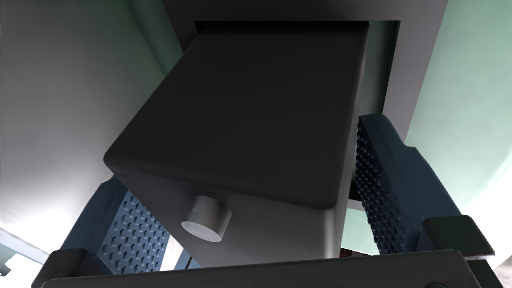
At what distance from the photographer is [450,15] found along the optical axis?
0.105 metres

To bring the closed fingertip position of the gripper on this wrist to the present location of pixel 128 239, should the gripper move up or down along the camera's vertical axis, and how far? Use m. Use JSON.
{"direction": "down", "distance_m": 0.024}

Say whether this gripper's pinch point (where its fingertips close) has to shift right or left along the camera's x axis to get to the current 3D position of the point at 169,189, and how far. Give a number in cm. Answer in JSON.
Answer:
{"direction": "left", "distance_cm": 2.6}

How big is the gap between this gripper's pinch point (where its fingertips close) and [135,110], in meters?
0.076

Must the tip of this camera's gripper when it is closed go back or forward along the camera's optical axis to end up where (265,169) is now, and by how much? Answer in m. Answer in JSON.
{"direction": "back", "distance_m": 0.057}

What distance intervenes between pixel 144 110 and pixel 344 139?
0.065 meters

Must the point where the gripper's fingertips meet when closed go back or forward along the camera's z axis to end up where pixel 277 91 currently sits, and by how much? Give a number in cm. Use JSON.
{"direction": "back", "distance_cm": 3.8}

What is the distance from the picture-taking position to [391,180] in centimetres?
8.6

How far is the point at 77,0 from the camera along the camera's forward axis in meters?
0.121

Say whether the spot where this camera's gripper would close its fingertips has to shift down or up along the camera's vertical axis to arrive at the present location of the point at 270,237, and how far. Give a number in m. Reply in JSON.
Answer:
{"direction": "down", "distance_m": 0.020}

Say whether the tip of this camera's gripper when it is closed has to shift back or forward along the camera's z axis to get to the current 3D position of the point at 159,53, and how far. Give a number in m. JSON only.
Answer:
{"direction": "forward", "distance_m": 0.035}

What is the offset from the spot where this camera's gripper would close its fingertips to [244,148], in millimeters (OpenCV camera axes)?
(-4, -7, -51)

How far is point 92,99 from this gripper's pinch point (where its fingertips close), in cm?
8.0

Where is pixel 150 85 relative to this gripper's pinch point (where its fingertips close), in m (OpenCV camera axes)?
(-0.061, -0.042, 0.036)

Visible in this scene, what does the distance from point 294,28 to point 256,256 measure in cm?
8.9

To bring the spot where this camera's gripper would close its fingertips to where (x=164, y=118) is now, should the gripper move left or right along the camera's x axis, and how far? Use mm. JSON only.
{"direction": "left", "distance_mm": 30}

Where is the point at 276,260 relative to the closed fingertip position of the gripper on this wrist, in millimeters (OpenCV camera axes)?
(7, 33, -25)

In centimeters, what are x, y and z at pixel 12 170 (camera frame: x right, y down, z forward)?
(-8.8, 1.0, 10.7)

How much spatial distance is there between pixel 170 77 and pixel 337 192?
7.4 centimetres

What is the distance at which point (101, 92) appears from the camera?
13.7 cm
